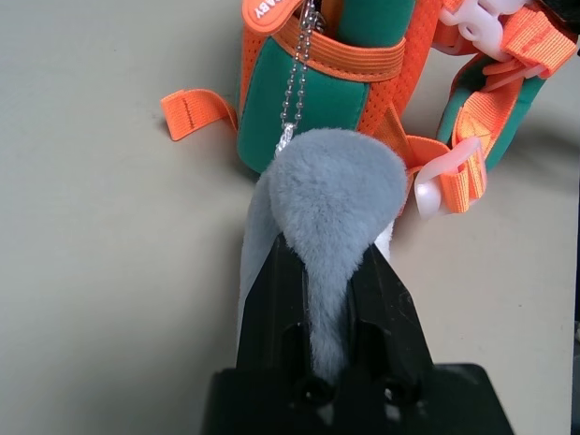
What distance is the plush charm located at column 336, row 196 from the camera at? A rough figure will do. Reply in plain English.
It's about 10 cm away.
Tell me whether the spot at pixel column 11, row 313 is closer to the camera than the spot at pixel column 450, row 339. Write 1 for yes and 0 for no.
1
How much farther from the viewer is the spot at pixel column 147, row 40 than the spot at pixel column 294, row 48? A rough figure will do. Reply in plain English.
Estimated 13 cm.
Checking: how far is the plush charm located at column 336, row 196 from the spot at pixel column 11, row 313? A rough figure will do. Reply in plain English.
About 14 cm, straight-line.
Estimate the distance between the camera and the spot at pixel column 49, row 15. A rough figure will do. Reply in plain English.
27 cm, roughly.
